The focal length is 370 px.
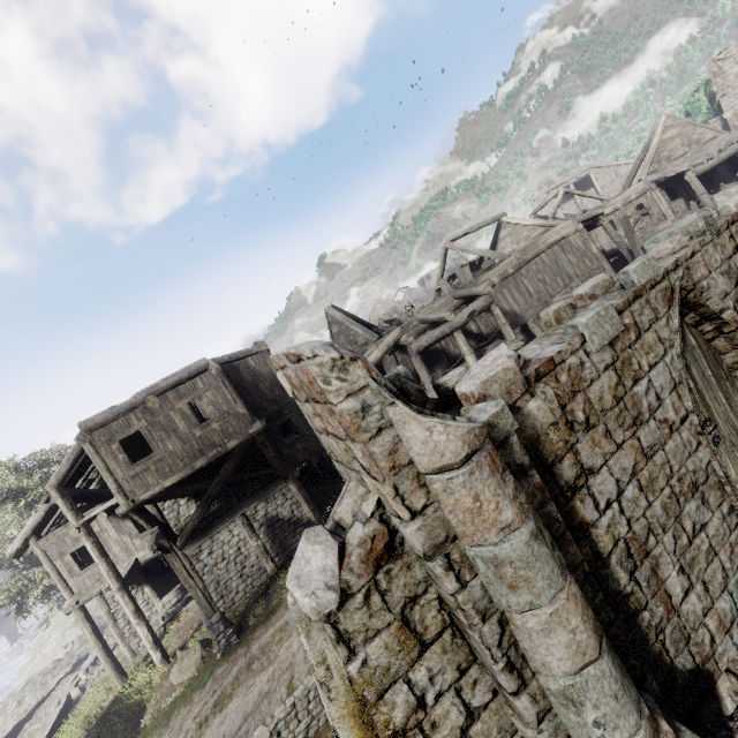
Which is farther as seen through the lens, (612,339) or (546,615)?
(612,339)

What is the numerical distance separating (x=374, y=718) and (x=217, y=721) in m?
10.1

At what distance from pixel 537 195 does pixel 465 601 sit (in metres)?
54.0

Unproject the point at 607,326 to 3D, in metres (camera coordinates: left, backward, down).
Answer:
(-2.77, -4.30, -0.49)

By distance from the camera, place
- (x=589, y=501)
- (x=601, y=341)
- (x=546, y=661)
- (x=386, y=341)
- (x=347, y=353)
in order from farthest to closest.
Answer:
1. (x=386, y=341)
2. (x=601, y=341)
3. (x=589, y=501)
4. (x=546, y=661)
5. (x=347, y=353)

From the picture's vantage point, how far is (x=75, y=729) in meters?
14.2

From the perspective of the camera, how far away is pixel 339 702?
9.26ft

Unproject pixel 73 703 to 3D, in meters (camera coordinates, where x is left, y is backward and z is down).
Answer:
(14.80, -18.47, 16.77)

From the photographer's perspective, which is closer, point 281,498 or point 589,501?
point 589,501

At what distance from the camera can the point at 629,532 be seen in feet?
13.6

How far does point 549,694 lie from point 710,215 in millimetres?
6708

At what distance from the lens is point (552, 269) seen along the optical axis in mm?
20422

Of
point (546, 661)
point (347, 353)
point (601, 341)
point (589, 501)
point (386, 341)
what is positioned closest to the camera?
point (347, 353)

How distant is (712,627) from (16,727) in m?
30.7

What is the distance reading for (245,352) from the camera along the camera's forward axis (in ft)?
52.6

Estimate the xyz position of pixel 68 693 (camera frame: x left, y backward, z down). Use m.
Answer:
(15.21, -18.69, 16.44)

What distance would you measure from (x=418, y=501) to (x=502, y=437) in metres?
0.96

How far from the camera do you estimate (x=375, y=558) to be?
2965 millimetres

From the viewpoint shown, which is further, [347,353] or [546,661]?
[546,661]

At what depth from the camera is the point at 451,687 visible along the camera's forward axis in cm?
313

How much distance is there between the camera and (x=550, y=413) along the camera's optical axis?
150 inches

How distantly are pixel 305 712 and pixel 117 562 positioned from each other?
40.7 ft

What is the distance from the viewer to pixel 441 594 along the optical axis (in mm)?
3105
